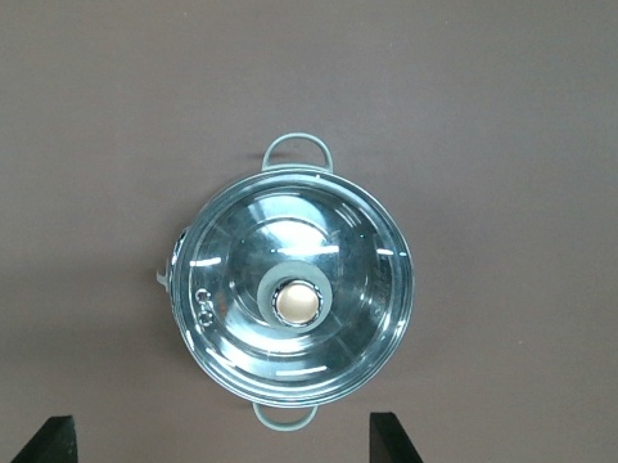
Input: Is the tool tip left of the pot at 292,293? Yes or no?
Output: yes
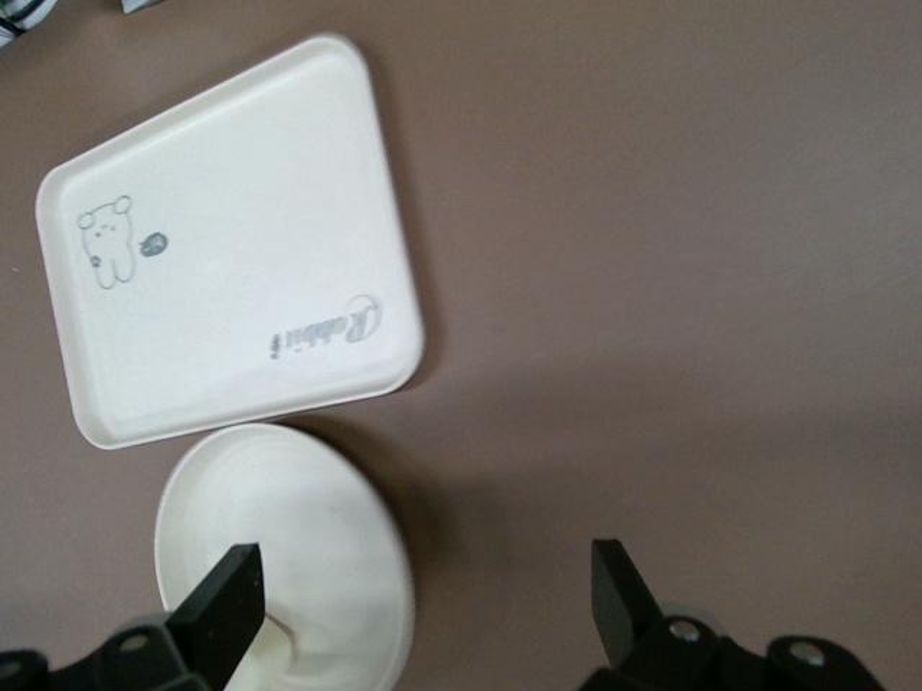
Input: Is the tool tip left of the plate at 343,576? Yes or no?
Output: no
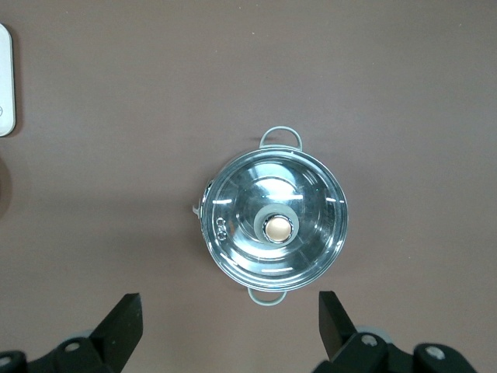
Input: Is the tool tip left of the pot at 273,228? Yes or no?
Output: yes
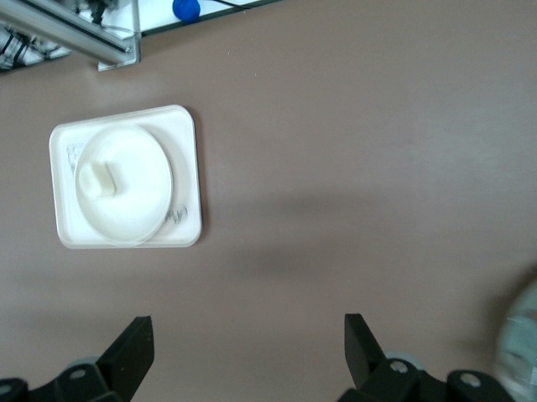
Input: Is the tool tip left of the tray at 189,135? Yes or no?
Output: no
